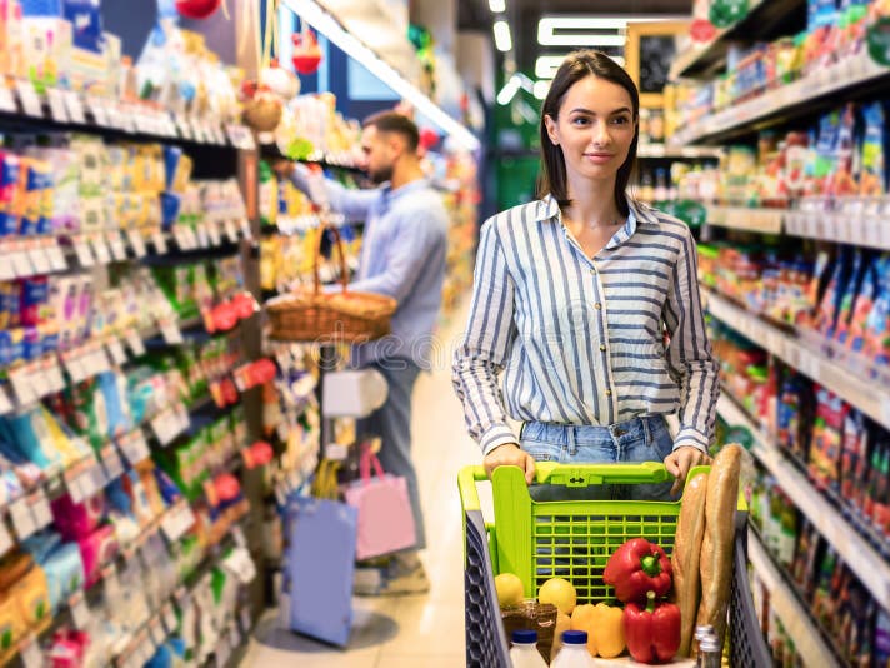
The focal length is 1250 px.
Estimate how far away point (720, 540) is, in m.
2.027
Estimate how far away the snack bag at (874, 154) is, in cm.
294.1
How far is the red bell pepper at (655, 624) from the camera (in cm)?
201.2
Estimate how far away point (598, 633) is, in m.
2.068
